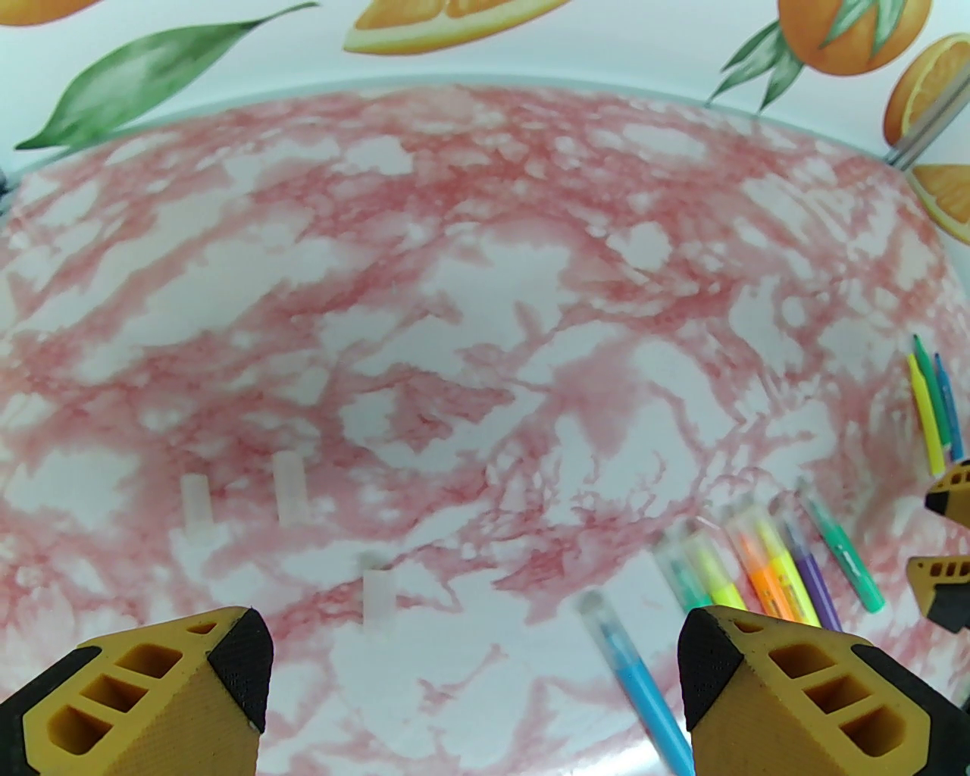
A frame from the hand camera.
Going to the purple pen at column 793, row 534 and then back again, does the gripper move leftward first, in the camera's view?
no

Right or left: which direction should I push the purple pen at column 793, row 534 to widen its gap from the photo's centre line?
right

If the blue pen at column 597, row 612 were spun around to face directly away from the green pen at column 833, row 534, which side of the picture would it be facing, left or right?
left

Which of the two gets the smaller horizontal pixel coordinate, the blue pen at column 597, row 612 or the green pen at column 833, row 534?
the blue pen

